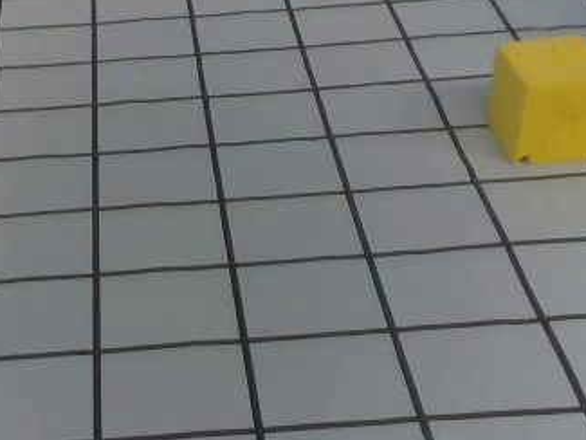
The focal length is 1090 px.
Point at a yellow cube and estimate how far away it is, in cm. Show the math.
Pixel: (550, 96)
Edge pixels: (553, 36), (553, 163)
Apparent span = 163 - 36 = 127 px
Real span ≈ 5.2 cm
Depth = focal length * real span / apparent span = 1090 * 5.2 / 127 = 44.6 cm
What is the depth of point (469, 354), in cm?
36.9
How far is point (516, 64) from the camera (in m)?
0.445
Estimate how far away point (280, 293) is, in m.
0.399
